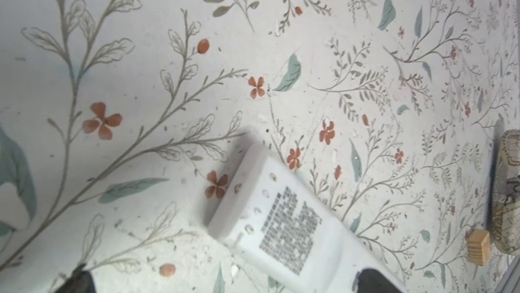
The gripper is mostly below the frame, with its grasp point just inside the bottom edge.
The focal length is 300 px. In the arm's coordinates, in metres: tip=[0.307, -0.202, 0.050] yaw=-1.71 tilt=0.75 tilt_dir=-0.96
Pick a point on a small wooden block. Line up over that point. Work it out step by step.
Small wooden block: at (479, 244)
Spot straight below the gripper: (163, 237)
Offset right in the image: about 0.393 m
Offset up in the image: about -0.089 m
Image right, in the arm's axes = (cos(yaw), sin(yaw)) = (cos(-1.71), sin(-1.71)) = (-0.139, -0.990)
Image up, in the arm's axes = (-sin(yaw), cos(yaw)) = (0.990, -0.139)
Move = offset right * image right + offset up * image up = 0.393 * (-0.139, -0.990) + (-0.089) * (0.990, -0.139) = (-0.143, -0.377) m
Target = tip + move = (0.307, -0.202) + (-0.143, -0.377) = (0.164, -0.579) m
Distance to move = sqrt((-0.143)^2 + (-0.377)^2) = 0.403 m
Lined up before the move (within 0.02 m)? 0.403 >= 0.02, so no
